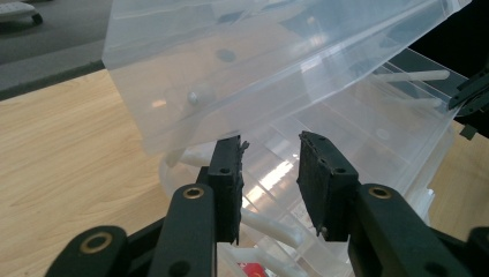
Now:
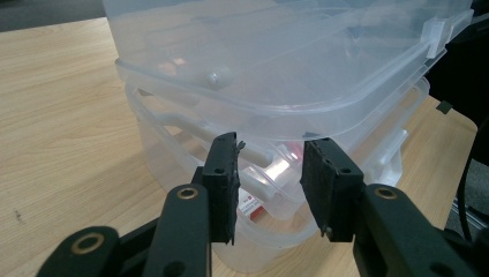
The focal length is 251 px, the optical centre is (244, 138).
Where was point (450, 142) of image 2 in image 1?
[477, 174]
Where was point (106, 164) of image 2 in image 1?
[139, 228]
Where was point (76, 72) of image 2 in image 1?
[104, 127]
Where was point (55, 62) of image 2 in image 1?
[85, 118]
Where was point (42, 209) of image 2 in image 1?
out of view
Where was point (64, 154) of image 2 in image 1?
[100, 219]
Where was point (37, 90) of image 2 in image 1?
[71, 151]
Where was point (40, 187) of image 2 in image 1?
hidden
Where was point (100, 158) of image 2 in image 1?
[134, 221]
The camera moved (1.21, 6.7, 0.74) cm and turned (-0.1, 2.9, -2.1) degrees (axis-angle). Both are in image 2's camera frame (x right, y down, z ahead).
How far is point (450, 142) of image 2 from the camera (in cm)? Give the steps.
In image 1: (477, 174)
Lens distortion: small
Without the rotation = (477, 174) rotated by (0.1, -2.9, 2.1) degrees = (453, 180)
Disparity in y = 180 − 142 = 38 px
Pixels from centre = 180 − 138 = 42 px
Depth = (focal length × move down − pixels from centre × move ahead) ÷ disparity = (251 × 6.7 − 42 × 0.74) ÷ 38 = (1681.7 − 31.08) ÷ 38 = 1650.62 ÷ 38 = 43.4 cm
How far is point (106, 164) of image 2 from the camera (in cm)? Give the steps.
In image 1: (139, 228)
Lens distortion: small
Without the rotation = (139, 228) rotated by (0.1, -2.9, 2.1) degrees = (120, 225)
Disparity in y = 225 − 164 = 61 px
Pixels from centre = 225 − 138 = 87 px
Depth = (focal length × move down − pixels from centre × move ahead) ÷ disparity = (251 × 6.7 − 87 × 0.74) ÷ 61 = (1681.7 − 64.38) ÷ 61 = 1617.32 ÷ 61 = 26.5 cm
